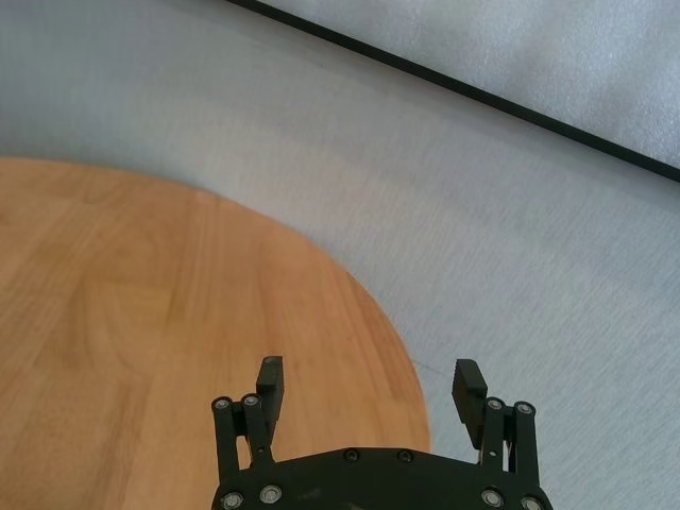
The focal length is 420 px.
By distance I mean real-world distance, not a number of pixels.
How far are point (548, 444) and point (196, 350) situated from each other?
21.15 inches

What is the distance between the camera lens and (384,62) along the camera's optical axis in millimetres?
447

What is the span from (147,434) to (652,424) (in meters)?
0.618

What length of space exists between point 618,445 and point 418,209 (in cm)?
43.5

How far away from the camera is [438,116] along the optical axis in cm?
47.7

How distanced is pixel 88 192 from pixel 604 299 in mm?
627

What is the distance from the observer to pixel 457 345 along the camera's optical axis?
1.923 ft

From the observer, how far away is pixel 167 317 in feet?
1.176

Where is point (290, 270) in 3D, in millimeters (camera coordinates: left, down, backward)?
(57, 15, -487)

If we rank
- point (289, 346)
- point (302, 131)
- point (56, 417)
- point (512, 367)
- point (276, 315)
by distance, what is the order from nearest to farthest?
point (56, 417) → point (289, 346) → point (276, 315) → point (302, 131) → point (512, 367)

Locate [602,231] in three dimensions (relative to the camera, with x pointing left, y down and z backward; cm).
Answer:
(-30.1, -3.0, -47.6)

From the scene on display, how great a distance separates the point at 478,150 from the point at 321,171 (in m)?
0.194

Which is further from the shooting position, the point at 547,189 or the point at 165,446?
the point at 547,189

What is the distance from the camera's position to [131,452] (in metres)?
0.251

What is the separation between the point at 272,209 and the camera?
583 mm

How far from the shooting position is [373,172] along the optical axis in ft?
1.717

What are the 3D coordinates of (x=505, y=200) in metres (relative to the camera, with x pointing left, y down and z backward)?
(-0.195, -0.067, -0.493)

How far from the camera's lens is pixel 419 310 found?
58.1 centimetres

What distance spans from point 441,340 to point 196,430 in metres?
0.393

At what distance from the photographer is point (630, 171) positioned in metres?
0.445

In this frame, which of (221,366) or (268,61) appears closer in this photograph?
(221,366)

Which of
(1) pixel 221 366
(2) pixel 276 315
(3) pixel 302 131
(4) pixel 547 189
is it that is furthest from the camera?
(3) pixel 302 131
